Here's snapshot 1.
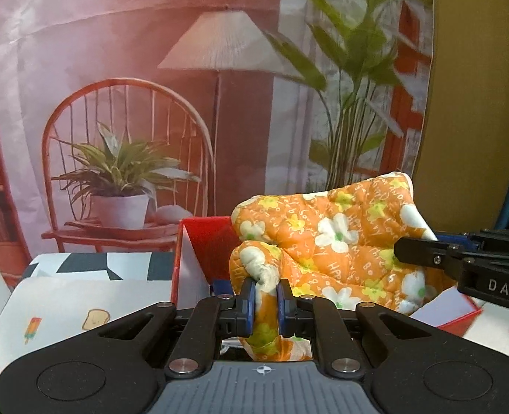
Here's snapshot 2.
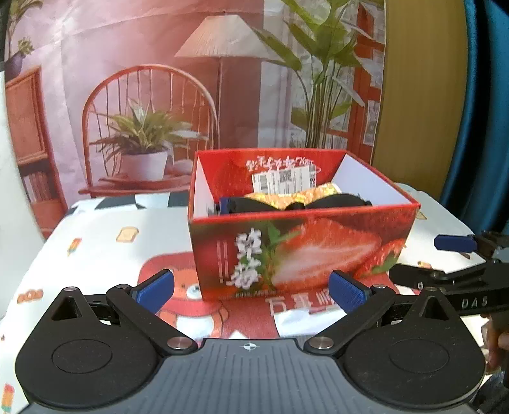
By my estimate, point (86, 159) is 22.9 inches from the camera.
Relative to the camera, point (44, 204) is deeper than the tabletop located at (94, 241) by 8.6 inches.
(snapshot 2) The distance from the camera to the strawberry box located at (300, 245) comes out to 10.4 inches.
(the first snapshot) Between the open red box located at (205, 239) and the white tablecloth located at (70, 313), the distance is 9.7 inches.
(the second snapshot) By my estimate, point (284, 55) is 21.3 inches from the camera.
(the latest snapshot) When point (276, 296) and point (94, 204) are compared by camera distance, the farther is point (94, 204).
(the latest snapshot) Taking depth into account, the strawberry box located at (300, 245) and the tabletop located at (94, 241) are 14.5 inches apart.
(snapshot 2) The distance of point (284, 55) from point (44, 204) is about 35.2 inches.
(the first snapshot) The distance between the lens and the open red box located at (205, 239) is 14.1 inches.
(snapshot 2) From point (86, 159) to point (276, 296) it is 25.8 inches.
